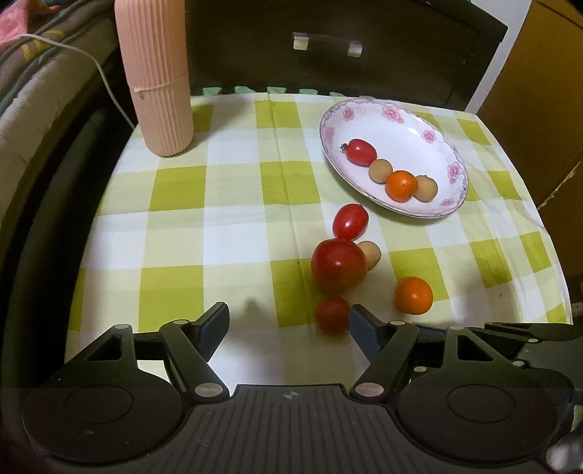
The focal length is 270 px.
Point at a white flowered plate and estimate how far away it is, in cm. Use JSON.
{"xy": [403, 139], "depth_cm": 31.3}
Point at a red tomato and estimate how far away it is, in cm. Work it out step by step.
Pixel: (351, 221)
Edge pixels: (334, 218), (367, 224)
Span in the image = √((367 - 334)² + (224 - 218)²) = 34 px
Physical span ≈ 2.9 cm
Depth = focal length × physical span / span in the image = 270 × 2.9 / 34 = 23.0 cm
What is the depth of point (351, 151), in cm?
26.8
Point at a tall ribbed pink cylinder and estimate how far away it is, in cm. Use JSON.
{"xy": [150, 40], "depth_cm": 14.3}
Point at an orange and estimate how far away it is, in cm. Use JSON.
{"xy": [414, 295], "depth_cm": 20.2}
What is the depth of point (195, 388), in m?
0.06
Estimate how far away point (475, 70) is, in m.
0.29
